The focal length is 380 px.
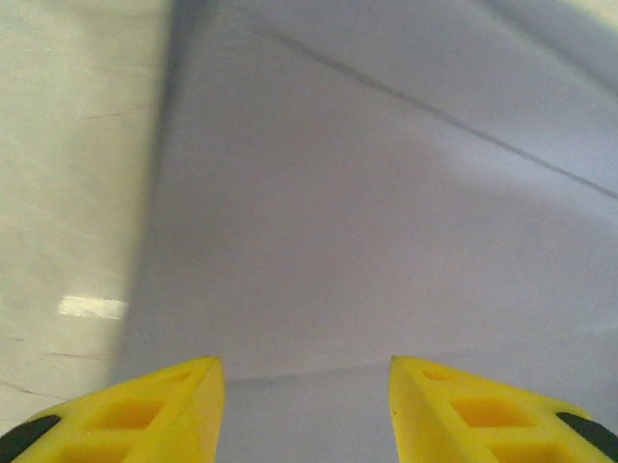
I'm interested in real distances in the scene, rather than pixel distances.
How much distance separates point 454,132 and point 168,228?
11.0 cm

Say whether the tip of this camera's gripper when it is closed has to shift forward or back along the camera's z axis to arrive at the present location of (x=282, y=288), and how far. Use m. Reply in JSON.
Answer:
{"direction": "forward", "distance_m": 0.053}

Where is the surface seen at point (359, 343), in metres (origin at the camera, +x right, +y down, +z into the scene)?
(0.025, 0.050, 0.171)

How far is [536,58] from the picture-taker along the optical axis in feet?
0.475

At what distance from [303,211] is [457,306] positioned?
9.9 centimetres

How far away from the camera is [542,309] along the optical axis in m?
0.209

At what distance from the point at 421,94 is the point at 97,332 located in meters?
0.139

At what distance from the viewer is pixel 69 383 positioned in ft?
0.429

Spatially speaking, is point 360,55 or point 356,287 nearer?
point 360,55

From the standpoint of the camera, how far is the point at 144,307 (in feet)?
0.425

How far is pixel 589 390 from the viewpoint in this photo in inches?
10.42

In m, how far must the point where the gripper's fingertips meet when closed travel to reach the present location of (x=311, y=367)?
0.078

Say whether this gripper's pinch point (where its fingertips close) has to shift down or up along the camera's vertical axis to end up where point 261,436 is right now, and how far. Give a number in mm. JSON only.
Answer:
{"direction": "down", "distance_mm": 58}

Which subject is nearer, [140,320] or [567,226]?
[140,320]

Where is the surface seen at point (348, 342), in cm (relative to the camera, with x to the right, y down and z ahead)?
(2.0, 4.9, 16.8)

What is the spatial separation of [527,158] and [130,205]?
15.9 cm

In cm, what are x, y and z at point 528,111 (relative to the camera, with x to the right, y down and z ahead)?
(9.2, -5.0, 15.3)

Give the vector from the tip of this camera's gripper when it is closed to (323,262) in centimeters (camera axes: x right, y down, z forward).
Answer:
(0.7, -2.4, 5.5)

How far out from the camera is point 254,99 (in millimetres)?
116

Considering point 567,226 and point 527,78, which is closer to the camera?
point 527,78

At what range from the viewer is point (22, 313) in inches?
4.60

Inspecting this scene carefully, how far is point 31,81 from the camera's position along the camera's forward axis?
0.315 feet

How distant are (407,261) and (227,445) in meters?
0.113

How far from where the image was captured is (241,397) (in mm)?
159

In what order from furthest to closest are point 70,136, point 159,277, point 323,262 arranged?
point 323,262 > point 159,277 > point 70,136

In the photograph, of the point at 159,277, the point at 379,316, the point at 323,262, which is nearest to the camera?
the point at 159,277

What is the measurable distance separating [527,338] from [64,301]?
0.228 metres
